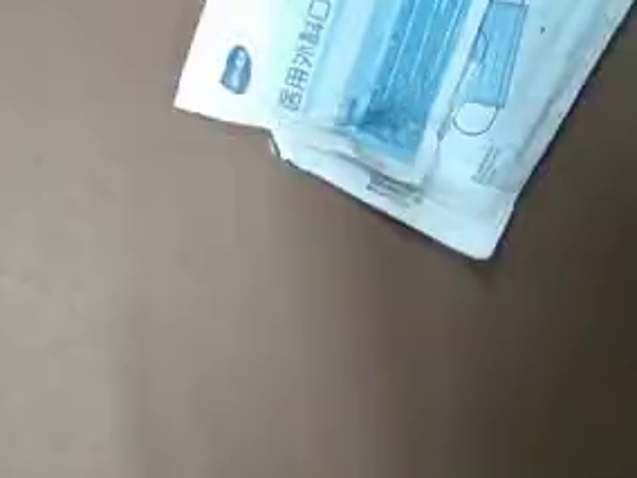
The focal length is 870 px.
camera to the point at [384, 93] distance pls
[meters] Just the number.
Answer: 0.475
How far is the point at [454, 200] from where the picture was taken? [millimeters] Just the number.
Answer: 506
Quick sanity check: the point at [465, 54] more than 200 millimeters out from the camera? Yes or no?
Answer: Yes
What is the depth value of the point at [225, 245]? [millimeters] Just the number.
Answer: 511
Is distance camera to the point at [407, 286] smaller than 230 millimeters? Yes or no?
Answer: No
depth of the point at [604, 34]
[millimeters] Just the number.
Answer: 495
